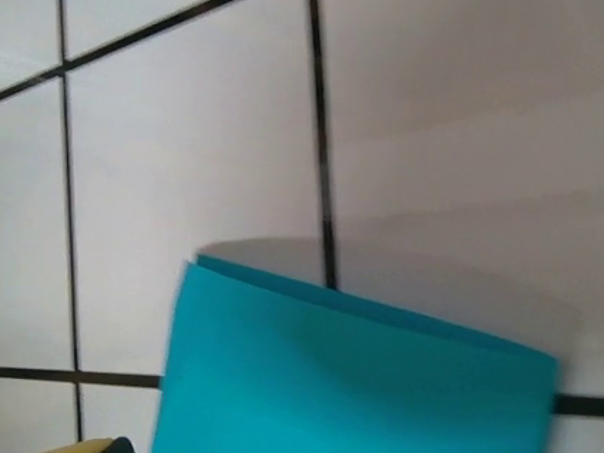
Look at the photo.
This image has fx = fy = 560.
The direct distance between point (302,70) and the paper at (344,438) works out to 84 millimeters.
Straight-line distance, point (80,113) to point (177,254): 63 millimeters.
Point (335,30) has a depth from the camera of 130 millimeters.
